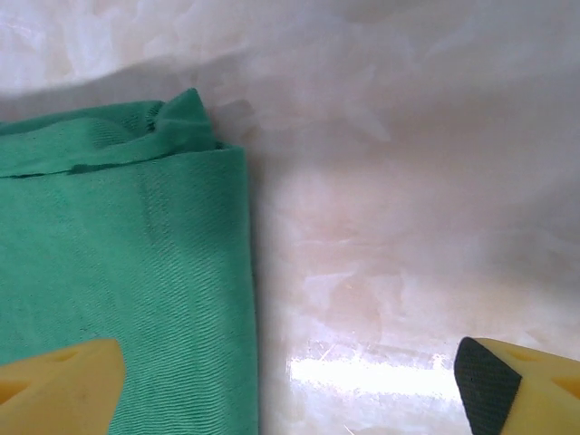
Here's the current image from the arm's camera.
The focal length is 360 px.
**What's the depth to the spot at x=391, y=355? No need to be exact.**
0.13 m.

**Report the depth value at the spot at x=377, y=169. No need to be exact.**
0.12 m.

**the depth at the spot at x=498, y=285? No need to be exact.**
0.11 m.

